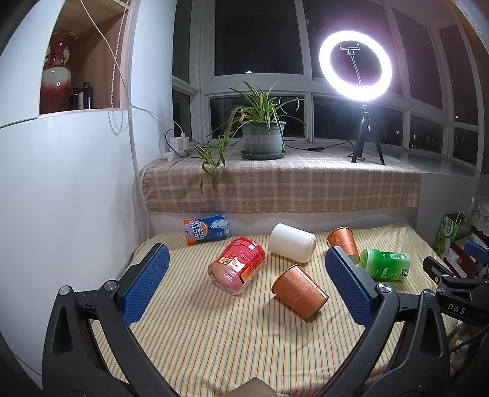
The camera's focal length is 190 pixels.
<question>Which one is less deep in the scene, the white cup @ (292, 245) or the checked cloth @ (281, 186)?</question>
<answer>The white cup</answer>
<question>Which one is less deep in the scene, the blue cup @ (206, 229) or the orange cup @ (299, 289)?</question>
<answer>The orange cup</answer>
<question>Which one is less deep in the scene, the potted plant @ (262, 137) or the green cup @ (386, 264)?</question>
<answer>The green cup</answer>
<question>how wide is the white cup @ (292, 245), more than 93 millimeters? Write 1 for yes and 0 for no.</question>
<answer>0</answer>
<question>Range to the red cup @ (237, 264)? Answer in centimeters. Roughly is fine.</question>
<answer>Roughly 30 centimeters</answer>
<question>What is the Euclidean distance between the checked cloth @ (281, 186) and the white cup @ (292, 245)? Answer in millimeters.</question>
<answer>Roughly 164 millimeters</answer>
